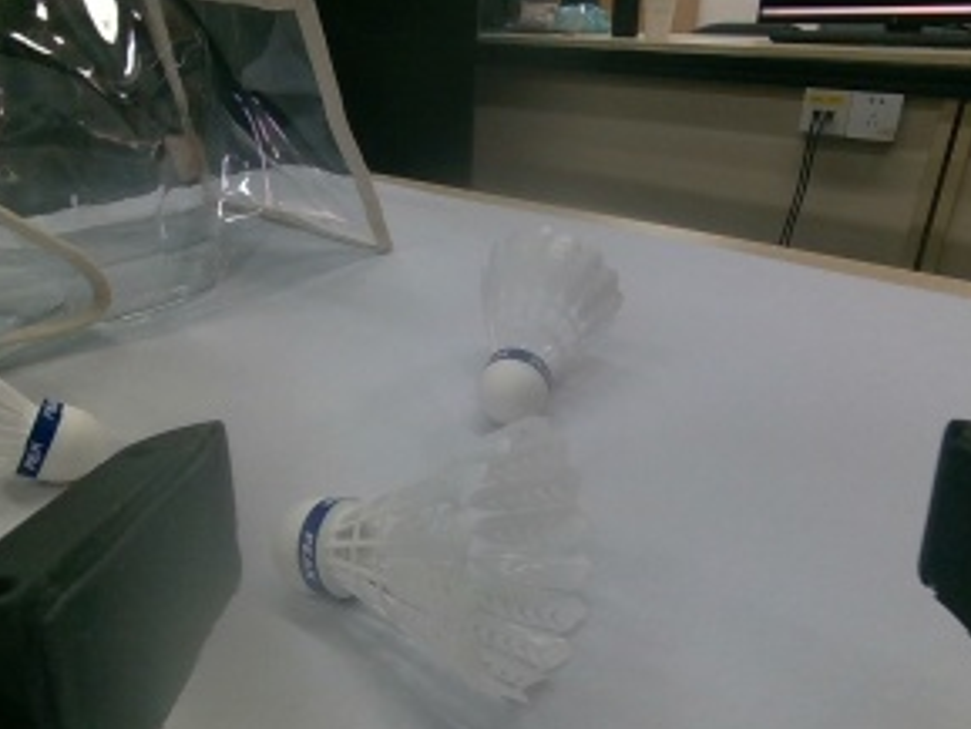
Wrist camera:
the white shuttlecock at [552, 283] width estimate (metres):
0.05
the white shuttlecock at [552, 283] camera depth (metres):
0.29
